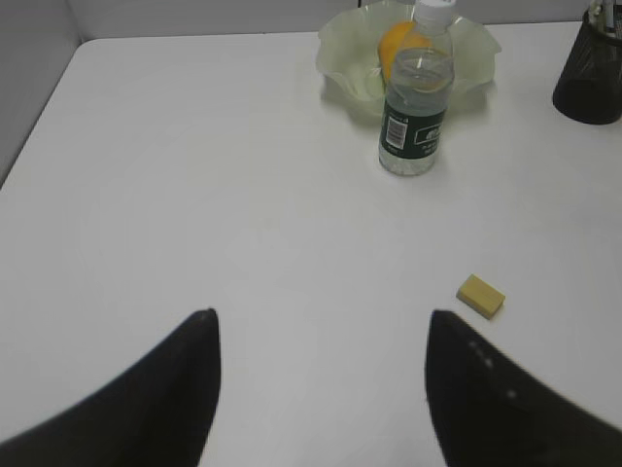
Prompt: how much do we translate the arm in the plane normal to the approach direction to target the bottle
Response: Right: 8.9 centimeters; up: 3.5 centimeters

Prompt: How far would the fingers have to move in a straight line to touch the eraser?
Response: About 29.3 centimeters

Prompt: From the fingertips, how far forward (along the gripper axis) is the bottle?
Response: About 32.6 centimeters

